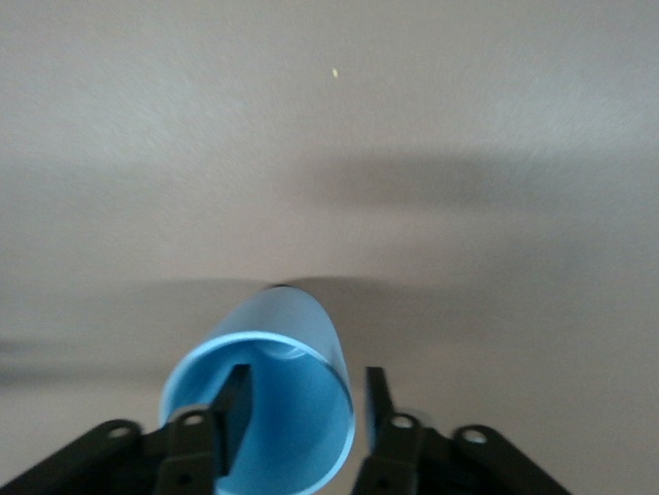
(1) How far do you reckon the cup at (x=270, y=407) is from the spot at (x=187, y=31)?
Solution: 8.2 inches
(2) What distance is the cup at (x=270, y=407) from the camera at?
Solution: 8.5 inches
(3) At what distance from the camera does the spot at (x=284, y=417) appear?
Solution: 8.4 inches
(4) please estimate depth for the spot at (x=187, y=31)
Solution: 8.4 inches
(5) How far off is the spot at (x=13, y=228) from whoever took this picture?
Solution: 9.4 inches
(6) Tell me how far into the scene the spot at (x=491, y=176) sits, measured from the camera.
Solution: 9.4 inches
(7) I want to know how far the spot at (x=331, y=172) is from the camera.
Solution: 9.2 inches
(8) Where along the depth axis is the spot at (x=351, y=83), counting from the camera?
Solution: 8.8 inches
